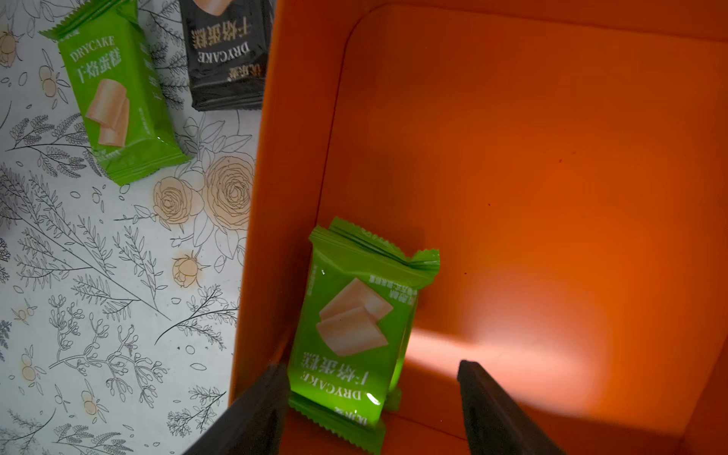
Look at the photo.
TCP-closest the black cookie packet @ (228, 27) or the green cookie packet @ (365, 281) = green cookie packet
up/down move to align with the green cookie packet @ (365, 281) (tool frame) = up 25 mm
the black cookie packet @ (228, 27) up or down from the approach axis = up
